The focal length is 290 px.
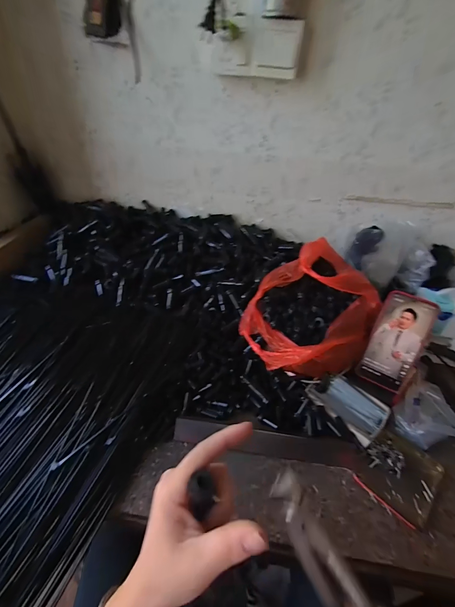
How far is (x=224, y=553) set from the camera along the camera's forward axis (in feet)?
0.59

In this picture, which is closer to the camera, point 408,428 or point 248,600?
point 408,428

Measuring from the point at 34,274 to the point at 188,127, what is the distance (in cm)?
49.6

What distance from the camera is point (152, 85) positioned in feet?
2.12

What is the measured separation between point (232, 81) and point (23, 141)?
518mm

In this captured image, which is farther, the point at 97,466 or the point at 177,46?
the point at 177,46

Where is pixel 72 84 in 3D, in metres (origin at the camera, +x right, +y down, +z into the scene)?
(-0.364, -0.515, 0.689)

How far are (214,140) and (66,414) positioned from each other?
655 millimetres

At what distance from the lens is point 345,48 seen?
57.0 cm

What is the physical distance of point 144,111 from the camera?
2.204ft

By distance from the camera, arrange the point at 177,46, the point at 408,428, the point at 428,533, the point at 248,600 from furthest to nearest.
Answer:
the point at 248,600, the point at 177,46, the point at 408,428, the point at 428,533

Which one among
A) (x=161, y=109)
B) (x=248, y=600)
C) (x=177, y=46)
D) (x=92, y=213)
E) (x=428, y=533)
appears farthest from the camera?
(x=248, y=600)

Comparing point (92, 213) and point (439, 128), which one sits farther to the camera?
point (92, 213)

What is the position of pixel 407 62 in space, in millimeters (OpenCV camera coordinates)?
(346, -463, 563)

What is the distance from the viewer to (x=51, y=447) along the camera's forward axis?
418 millimetres

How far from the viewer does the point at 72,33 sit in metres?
0.60

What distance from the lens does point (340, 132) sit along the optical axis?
0.66 metres

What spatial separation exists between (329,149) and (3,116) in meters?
0.75

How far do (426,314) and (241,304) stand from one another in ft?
1.08

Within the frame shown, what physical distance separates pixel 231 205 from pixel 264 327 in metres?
0.40

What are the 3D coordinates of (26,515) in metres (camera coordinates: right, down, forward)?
(-0.249, 0.262, 0.363)

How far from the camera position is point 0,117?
0.68m

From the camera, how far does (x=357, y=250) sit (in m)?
0.71
